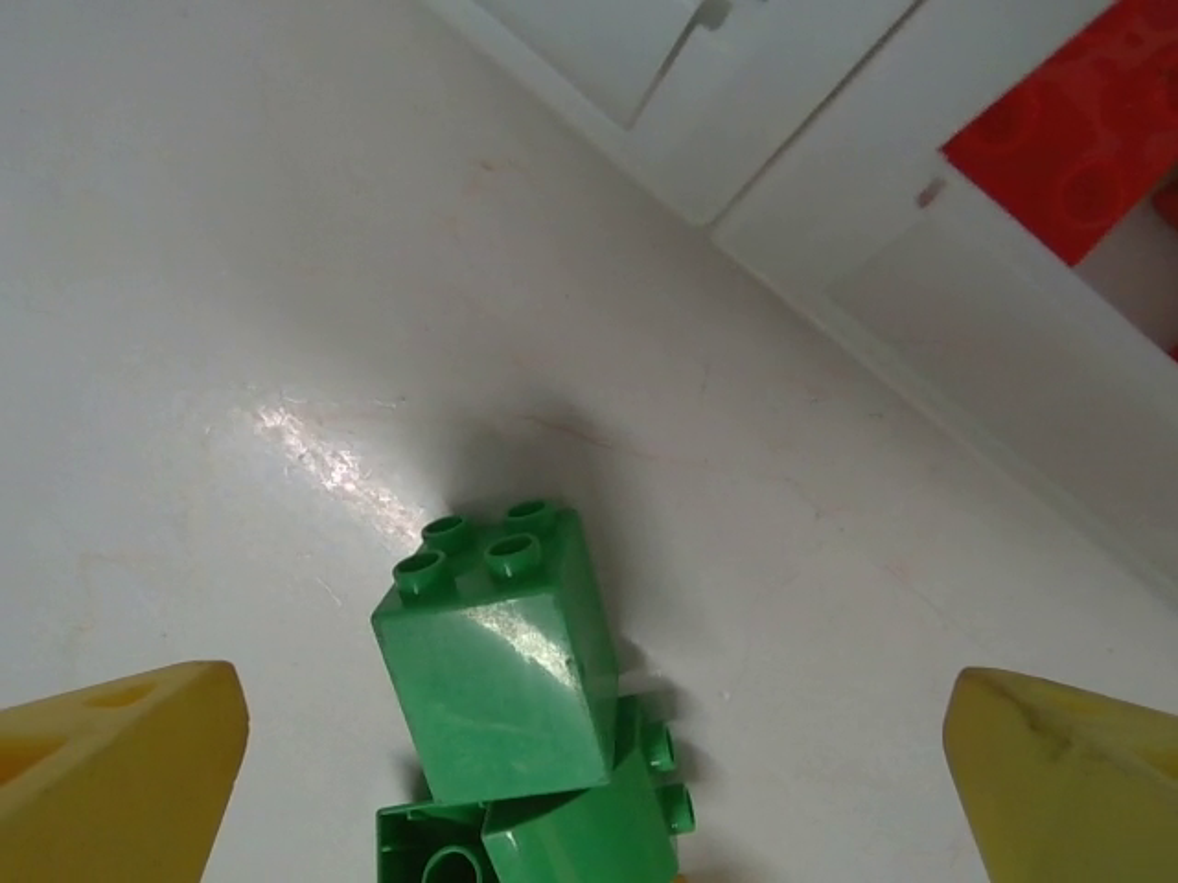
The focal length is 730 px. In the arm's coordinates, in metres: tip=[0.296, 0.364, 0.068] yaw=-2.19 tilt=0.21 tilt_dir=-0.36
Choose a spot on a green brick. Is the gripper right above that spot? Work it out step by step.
Green brick: pixel (492, 633)
Going straight down, the gripper lands at: (608, 545)
Offset right in the picture ≈ -0.018 m
Offset up in the picture ≈ -0.003 m
Picture right, in the arm's axes = (cos(yaw), sin(yaw)) = (cos(-2.19), sin(-2.19)) = (-0.580, -0.814)
Picture up, in the arm's axes = (-sin(yaw), cos(yaw)) = (0.814, -0.580)
Move = offset right · picture right + offset up · picture up = -0.018 · (-0.580, -0.814) + (-0.003) · (0.814, -0.580) = (0.008, 0.016) m
New position = tip + move = (0.296, 0.364) + (0.008, 0.016) = (0.304, 0.380) m
Length of the move = √(0.008² + 0.016²) = 0.018 m
Lined up (within 0.02 m)? 0.018 < 0.02, so yes
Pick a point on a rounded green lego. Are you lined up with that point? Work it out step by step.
Rounded green lego: pixel (512, 556)
Going straight down, the gripper lands at: (608, 545)
Offset right in the picture ≈ -0.015 m
Offset up in the picture ≈ 0.009 m
Picture right, in the arm's axes = (cos(yaw), sin(yaw)) = (cos(-2.19), sin(-2.19)) = (-0.580, -0.814)
Picture up, in the arm's axes = (-sin(yaw), cos(yaw)) = (0.814, -0.580)
Move = offset right · picture right + offset up · picture up = -0.015 · (-0.580, -0.814) + 0.009 · (0.814, -0.580) = (0.016, 0.007) m
New position = tip + move = (0.296, 0.364) + (0.016, 0.007) = (0.312, 0.371) m
Length of the move = √(0.016² + 0.007²) = 0.017 m
Lined up (within 0.02 m)? 0.017 < 0.02, so yes
